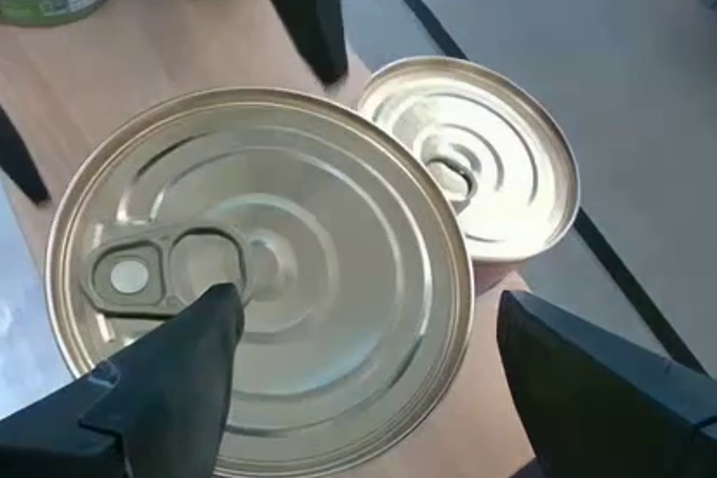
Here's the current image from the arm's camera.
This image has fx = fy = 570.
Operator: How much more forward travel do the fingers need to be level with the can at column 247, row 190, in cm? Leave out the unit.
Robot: 2.3
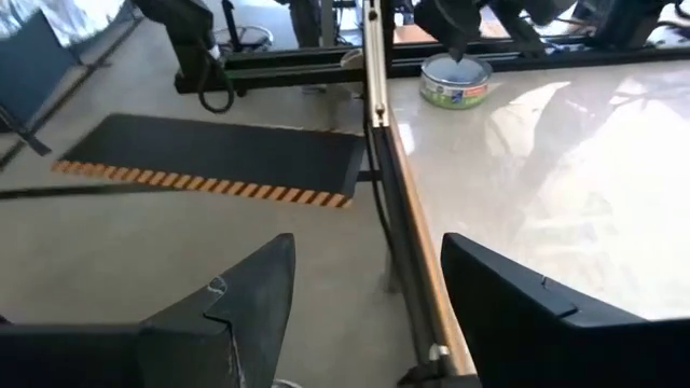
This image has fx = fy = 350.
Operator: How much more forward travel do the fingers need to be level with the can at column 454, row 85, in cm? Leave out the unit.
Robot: 35.1
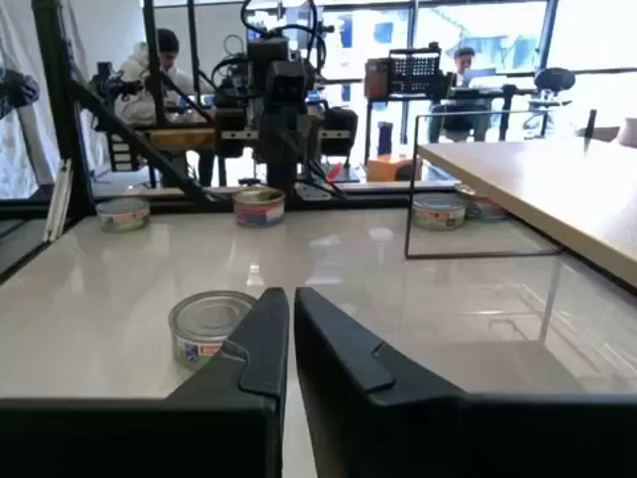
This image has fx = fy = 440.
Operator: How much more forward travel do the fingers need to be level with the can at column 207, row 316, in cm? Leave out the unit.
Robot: 24.1
